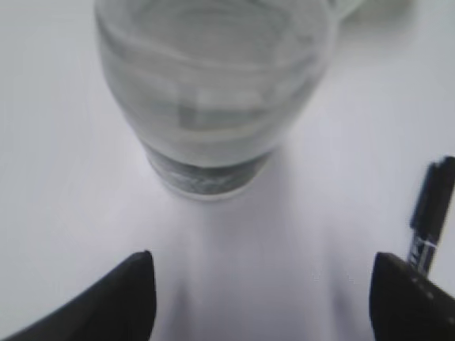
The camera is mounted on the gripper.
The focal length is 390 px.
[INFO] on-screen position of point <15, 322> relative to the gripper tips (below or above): below
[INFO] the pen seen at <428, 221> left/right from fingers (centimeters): right by 8
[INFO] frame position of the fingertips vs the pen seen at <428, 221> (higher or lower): lower
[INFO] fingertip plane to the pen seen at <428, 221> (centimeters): 7
